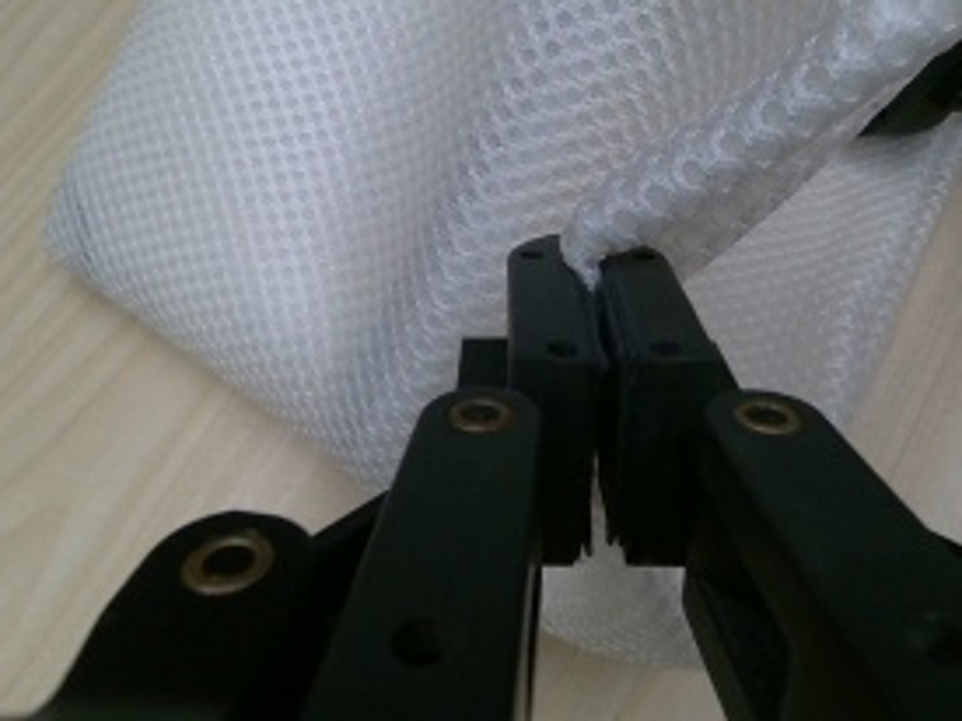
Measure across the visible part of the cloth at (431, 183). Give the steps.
True span ≈ 22.2 cm
Opposite edges: (64, 183), (946, 183)
Span in pixels = 946 − 64 = 882 px
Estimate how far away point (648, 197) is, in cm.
9.9
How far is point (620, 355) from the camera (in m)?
0.08
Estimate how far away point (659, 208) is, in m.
0.10
